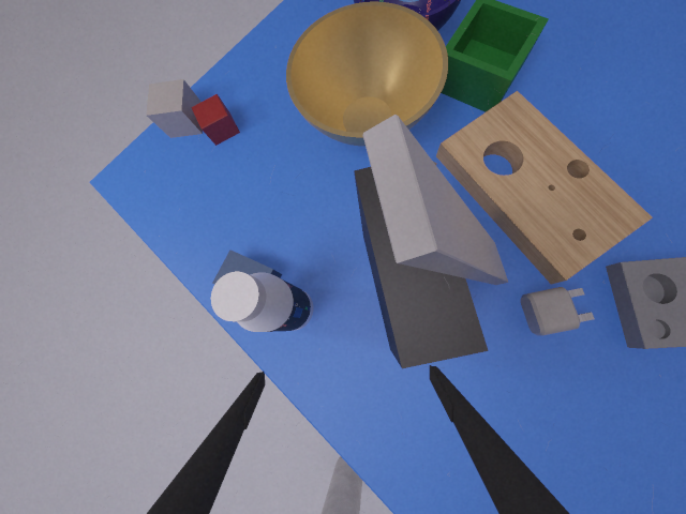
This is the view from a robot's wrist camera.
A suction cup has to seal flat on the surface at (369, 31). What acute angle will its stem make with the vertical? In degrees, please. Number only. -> 65
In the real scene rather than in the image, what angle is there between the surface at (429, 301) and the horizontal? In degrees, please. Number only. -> 0
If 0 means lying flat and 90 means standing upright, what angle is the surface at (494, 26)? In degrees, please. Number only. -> 90
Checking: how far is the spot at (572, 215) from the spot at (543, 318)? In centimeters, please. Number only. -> 9.9
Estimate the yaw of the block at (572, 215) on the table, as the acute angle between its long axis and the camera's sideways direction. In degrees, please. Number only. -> 56
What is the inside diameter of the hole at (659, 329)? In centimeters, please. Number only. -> 1.6
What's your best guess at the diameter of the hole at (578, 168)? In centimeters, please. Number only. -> 1.9
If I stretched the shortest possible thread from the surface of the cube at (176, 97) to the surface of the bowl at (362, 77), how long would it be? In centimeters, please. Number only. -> 13.1
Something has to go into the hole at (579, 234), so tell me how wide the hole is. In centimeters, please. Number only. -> 1.1
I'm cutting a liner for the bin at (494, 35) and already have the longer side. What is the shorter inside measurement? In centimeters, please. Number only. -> 5.7
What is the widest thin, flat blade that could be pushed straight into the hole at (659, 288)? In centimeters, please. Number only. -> 2.6
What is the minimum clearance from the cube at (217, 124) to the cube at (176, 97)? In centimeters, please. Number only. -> 0.5
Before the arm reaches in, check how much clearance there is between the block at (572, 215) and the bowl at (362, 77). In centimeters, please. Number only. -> 3.4
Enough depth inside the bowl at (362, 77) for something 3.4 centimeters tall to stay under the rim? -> yep
